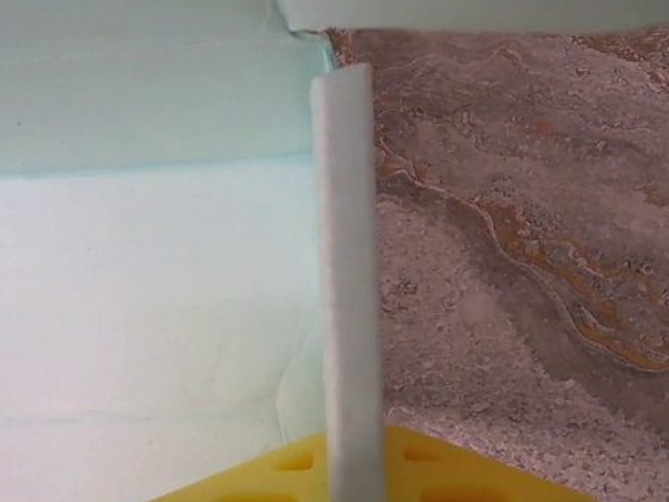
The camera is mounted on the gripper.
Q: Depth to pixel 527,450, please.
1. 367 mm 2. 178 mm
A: 2
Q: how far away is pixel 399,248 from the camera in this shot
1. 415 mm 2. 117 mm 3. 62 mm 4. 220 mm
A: 4
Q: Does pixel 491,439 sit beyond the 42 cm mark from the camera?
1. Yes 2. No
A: 2
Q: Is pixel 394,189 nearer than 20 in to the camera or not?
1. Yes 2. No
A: 1
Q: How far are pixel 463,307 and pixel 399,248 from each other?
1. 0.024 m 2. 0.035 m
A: 2
